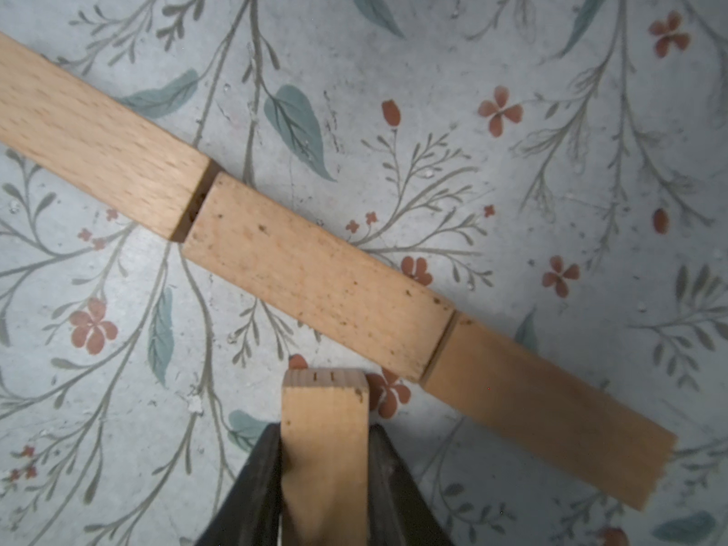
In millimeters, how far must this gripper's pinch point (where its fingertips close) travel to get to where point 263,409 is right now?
23

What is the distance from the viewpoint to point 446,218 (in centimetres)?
10.5

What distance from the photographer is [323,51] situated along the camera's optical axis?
3.83 inches

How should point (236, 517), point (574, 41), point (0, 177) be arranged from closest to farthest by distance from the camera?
point (236, 517)
point (0, 177)
point (574, 41)

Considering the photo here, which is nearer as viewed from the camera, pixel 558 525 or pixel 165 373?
pixel 165 373

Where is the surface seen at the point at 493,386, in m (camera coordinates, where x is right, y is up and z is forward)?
(0.037, -0.030, 0.095)

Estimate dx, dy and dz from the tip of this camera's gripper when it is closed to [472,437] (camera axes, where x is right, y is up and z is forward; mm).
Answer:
(47, -2, 13)

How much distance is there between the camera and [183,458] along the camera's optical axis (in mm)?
94

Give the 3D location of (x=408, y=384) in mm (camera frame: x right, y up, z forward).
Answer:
(14, -34, 105)

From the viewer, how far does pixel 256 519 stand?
0.199 ft

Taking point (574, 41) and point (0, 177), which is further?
point (574, 41)

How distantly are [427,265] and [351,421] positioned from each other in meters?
0.051

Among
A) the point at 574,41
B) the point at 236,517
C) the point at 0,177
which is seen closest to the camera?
the point at 236,517

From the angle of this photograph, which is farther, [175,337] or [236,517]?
[175,337]

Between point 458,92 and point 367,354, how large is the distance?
84 millimetres

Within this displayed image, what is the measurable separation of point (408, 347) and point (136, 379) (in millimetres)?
86

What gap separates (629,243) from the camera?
115 millimetres

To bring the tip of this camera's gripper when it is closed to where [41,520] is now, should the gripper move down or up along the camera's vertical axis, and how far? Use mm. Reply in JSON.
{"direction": "down", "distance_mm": 25}

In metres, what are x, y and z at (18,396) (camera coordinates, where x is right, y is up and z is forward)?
(-0.110, -0.037, 0.085)

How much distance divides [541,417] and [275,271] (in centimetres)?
8.7

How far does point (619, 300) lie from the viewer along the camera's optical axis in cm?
11.5

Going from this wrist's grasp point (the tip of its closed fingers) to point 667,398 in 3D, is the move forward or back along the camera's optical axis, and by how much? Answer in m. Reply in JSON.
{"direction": "forward", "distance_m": 0.023}

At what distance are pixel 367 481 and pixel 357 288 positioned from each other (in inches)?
2.02

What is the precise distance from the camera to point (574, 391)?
98 millimetres

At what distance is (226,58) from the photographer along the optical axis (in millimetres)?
92

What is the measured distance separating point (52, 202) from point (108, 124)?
0.035 metres

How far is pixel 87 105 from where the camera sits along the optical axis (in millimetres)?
74
